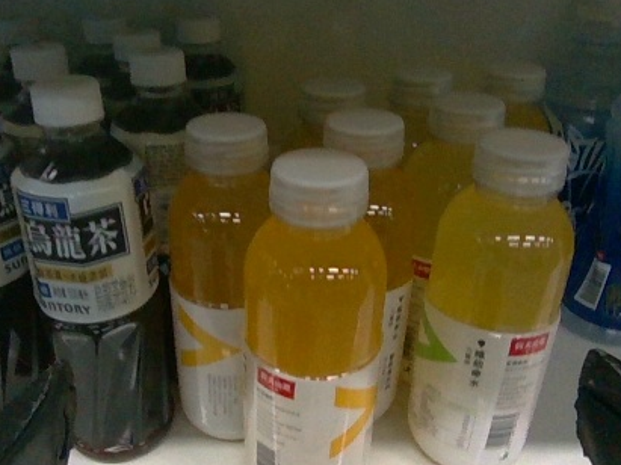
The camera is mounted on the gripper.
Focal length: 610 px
Which is nearer in depth, the spot at (245, 106) or the spot at (92, 331)?
[A] the spot at (245, 106)
[B] the spot at (92, 331)
B
Estimate the camera's range to the spot at (407, 252).
[A] 1.194 metres
[B] 0.314 metres
[C] 0.613 metres
[D] 2.328 metres
B
i need the depth for the spot at (428, 305)
[A] 0.195 metres
[B] 0.308 metres
B
Need the farther of the spot at (197, 225) and the spot at (343, 248) from the camera.
[A] the spot at (197, 225)
[B] the spot at (343, 248)
A
In this photo, does the spot at (55, 251) lie less than 0.39 metres from the point the shot was taken from?
[A] Yes
[B] No
A
What's the 3D distance the spot at (343, 248) to the spot at (407, 252)?
[A] 0.108 metres
[B] 0.076 metres
B
Tell me the distance between the spot at (245, 106) and the spot at (197, 225).
[A] 0.217 metres
[B] 0.349 metres
[C] 0.135 metres
[D] 0.084 metres
A
How far is the spot at (92, 331) located from the spot at (55, 251)?
[A] 0.091 metres
[B] 0.181 metres
[C] 0.046 metres
[D] 0.023 metres
C
